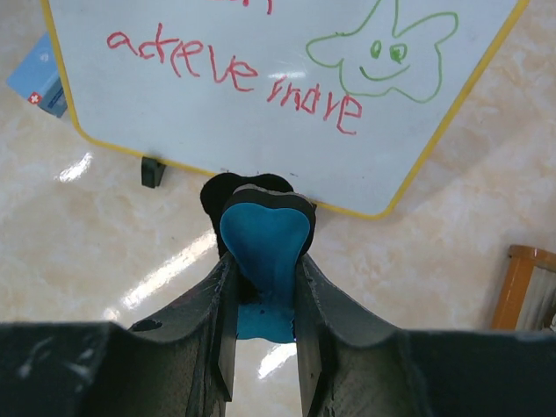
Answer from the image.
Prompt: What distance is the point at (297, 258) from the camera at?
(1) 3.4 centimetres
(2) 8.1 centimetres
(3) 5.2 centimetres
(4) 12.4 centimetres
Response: 4

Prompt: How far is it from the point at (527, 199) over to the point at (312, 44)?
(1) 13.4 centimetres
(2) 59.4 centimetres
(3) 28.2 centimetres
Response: 3

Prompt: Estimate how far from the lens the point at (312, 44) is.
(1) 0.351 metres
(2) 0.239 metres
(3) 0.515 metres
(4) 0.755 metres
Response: 2

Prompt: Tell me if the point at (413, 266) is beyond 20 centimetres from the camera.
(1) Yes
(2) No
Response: 1

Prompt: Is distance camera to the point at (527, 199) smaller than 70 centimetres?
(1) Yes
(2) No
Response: 1

